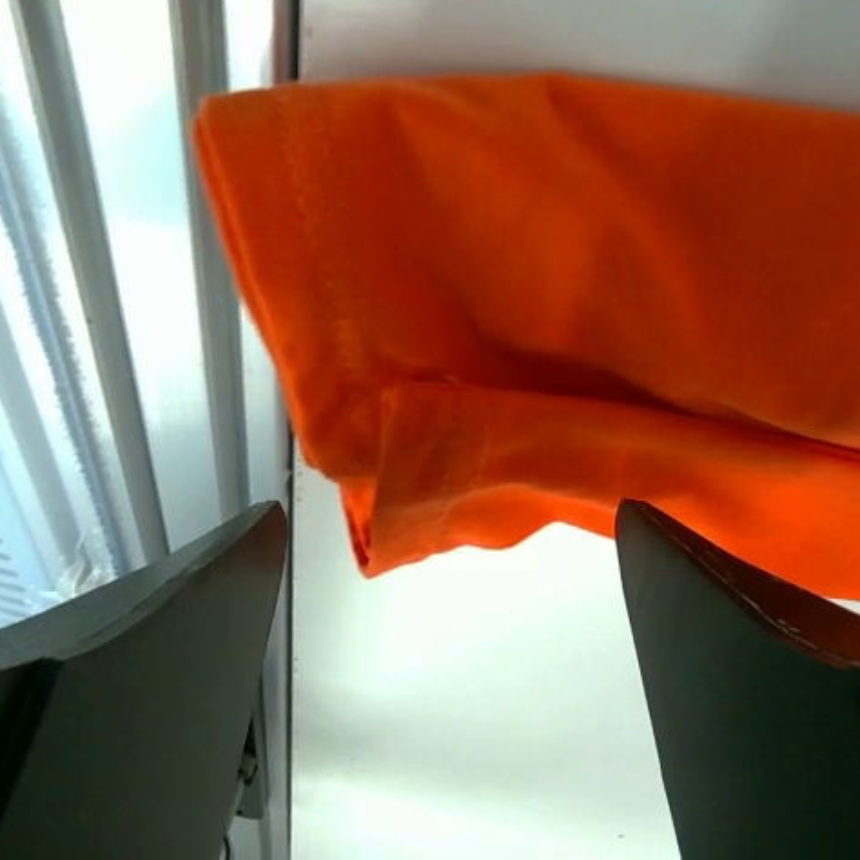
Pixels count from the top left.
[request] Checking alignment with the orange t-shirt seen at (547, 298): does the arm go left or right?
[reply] Looks like right.
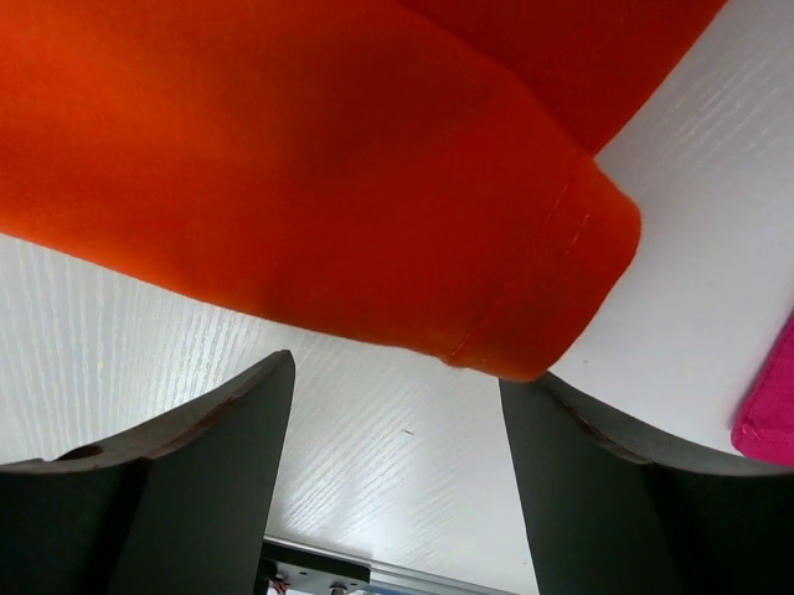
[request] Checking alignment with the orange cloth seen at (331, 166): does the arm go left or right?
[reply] Looks like left.
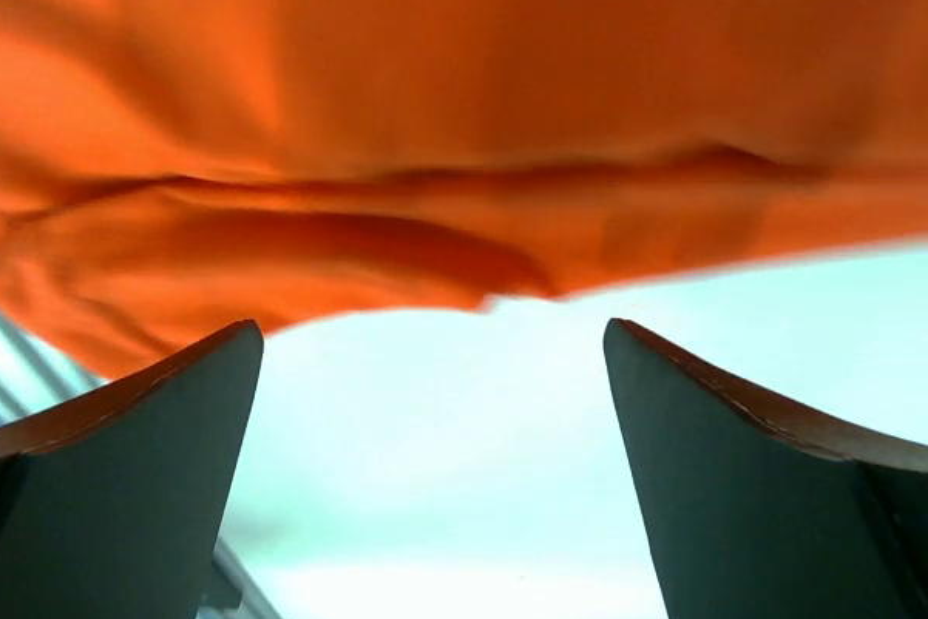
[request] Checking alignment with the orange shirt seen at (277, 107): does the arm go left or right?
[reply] Looks like left.
